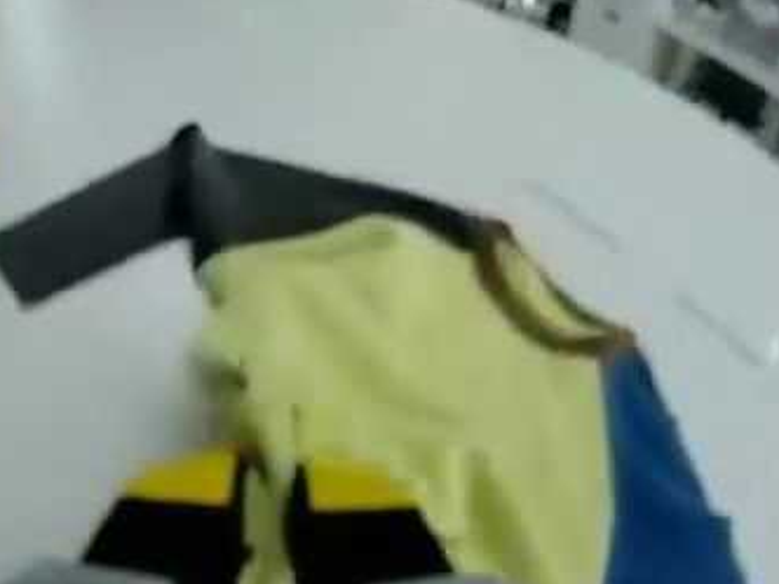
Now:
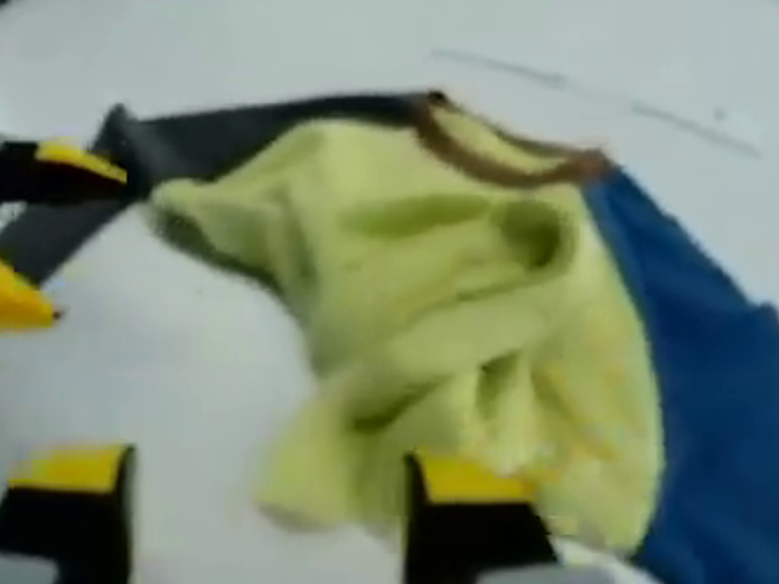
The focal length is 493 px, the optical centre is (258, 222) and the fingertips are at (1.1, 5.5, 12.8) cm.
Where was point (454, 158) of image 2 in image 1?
[500, 297]
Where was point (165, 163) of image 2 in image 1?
[220, 205]
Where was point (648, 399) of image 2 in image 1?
[598, 568]
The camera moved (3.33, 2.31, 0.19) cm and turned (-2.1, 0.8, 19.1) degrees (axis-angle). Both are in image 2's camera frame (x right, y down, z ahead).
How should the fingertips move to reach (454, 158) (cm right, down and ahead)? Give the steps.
In image 1: (500, 297)
Lens distortion: too large to triangulate
Depth by eye ≈ 27.1 cm
Right of the camera ≈ 11.5 cm
Down from the camera ≈ -3.8 cm
Offset = (right, down, depth) − fingertips = (11.5, -3.8, 27.1) − (1.1, 5.5, 12.8) = (10.4, -9.3, 14.3) cm
Would closing now pinch that exact spot? no
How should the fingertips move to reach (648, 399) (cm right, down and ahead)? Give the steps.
In image 1: (598, 568)
Lens distortion: too large to triangulate
Depth by eye ≈ 13.6 cm
Right of the camera ≈ 15.0 cm
Down from the camera ≈ 6.8 cm
Offset = (right, down, depth) − fingertips = (15.0, 6.8, 13.6) − (1.1, 5.5, 12.8) = (13.9, 1.3, 0.8) cm
Would closing now pinch that exact spot? no
